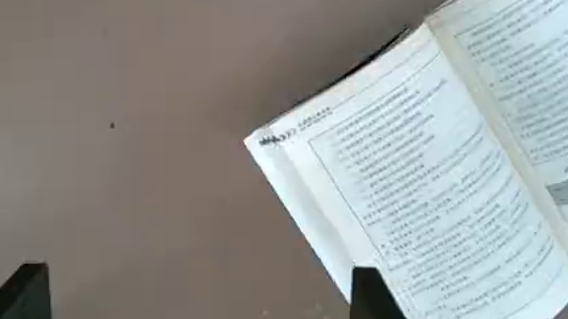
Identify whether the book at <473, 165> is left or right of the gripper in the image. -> Easy: right.
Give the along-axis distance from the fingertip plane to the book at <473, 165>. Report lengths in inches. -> 8.4 in along the approach axis.
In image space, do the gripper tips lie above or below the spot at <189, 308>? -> In the photo, the gripper tips are above the spot at <189, 308>.
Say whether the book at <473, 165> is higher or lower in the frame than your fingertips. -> In the frame, the book at <473, 165> appears higher than the fingertips.
